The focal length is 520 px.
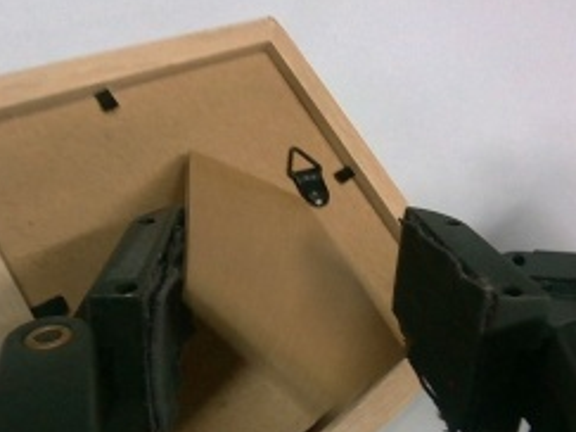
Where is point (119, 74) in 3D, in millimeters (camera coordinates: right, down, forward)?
(-45, -38, 135)

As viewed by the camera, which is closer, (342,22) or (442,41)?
(342,22)

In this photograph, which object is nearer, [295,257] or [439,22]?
[295,257]

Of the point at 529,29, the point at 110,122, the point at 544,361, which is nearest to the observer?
the point at 544,361

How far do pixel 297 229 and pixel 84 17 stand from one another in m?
0.12

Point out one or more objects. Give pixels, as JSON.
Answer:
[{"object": "black triangular hanger", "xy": [309, 174]}]

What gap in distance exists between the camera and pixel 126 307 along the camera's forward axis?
68 mm

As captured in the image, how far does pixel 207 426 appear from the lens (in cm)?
11.0

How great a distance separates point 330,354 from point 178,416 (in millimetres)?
42

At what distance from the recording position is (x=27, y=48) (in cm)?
16.1

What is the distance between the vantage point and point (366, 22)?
0.828ft

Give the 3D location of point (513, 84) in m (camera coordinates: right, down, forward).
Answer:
(0.120, -0.070, 0.288)

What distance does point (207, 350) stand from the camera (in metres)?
0.11

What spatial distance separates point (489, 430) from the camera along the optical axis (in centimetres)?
8.0

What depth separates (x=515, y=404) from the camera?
7.8 cm

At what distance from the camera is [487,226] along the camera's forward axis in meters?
0.23

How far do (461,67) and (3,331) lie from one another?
248 mm

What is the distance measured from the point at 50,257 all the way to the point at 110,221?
1.6 centimetres
